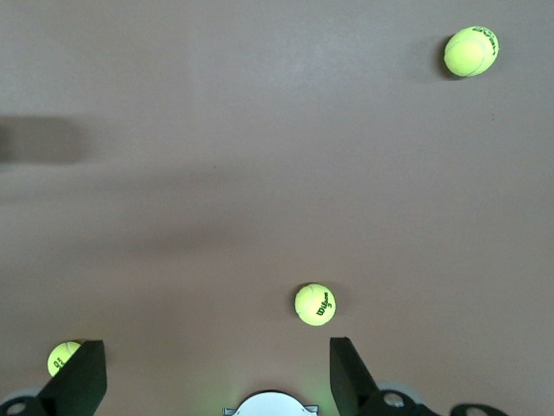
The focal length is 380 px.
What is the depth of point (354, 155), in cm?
62.3
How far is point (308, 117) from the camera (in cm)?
60.9
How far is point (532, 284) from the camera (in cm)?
67.0
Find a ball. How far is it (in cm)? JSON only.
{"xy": [472, 47], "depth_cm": 52.5}
